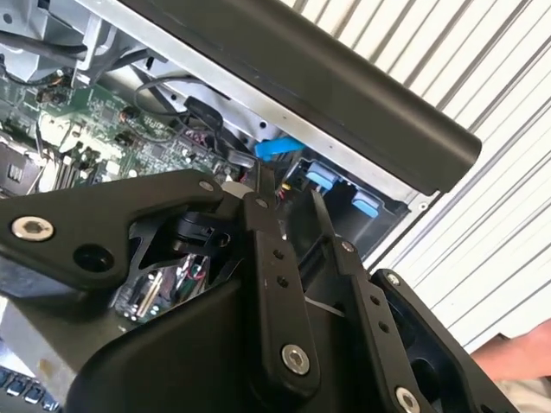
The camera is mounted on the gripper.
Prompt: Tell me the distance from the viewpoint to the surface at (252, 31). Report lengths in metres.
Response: Estimated at 0.159 m.

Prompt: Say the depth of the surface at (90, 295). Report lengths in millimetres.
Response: 67 mm, roughly.

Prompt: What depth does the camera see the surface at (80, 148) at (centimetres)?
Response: Around 36.4 cm.

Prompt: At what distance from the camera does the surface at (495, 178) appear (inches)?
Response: I'd say 13.3 in.

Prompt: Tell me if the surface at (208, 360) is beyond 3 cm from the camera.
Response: yes

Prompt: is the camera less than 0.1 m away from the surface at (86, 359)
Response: yes

